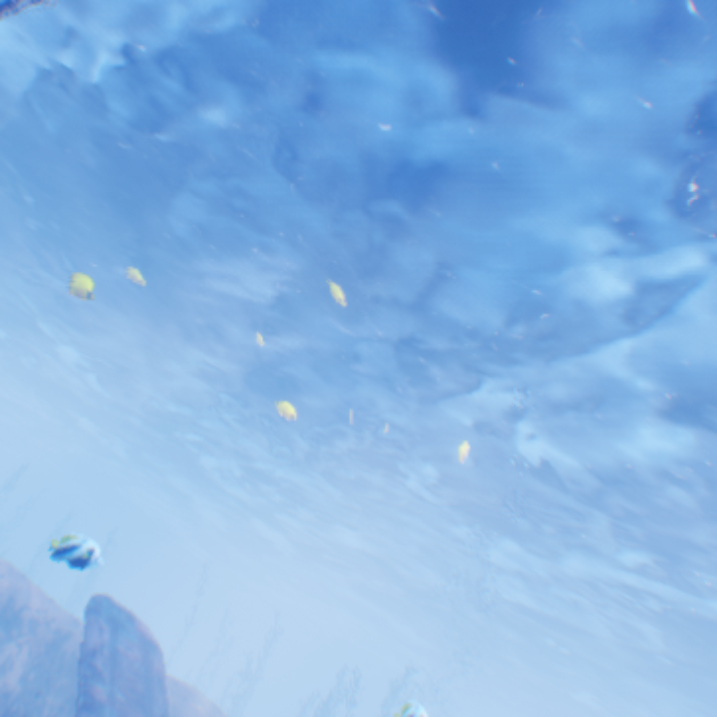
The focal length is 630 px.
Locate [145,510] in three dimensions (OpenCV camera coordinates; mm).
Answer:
(-24068, 16604, 70895)

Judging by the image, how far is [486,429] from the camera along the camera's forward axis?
20.1 m

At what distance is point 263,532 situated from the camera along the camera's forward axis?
4934 cm

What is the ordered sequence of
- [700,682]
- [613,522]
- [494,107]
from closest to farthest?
[494,107]
[613,522]
[700,682]

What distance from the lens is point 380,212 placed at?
44.4 ft

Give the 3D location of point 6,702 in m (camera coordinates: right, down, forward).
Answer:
(-6.30, 6.03, 11.46)

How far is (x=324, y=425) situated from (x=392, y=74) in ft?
55.6

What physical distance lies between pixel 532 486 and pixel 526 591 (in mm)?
11866

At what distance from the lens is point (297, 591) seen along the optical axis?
66551 millimetres

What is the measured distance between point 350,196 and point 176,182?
5106 millimetres

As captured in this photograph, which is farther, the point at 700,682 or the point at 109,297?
the point at 700,682

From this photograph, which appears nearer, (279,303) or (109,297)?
(279,303)

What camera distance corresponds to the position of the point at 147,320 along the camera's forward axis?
24352 millimetres

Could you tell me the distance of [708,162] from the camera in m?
9.85

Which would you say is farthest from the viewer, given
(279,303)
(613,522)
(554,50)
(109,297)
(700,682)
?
(700,682)

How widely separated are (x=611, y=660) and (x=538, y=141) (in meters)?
31.7

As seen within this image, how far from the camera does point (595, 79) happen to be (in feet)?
30.4

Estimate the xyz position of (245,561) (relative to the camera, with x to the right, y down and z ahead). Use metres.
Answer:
(-11.83, 20.10, 66.55)

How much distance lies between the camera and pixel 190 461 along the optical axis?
135 ft

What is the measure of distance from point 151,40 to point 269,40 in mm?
2883

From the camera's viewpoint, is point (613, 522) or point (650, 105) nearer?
point (650, 105)

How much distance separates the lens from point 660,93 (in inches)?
360

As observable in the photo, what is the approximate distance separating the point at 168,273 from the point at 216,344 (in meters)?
4.10
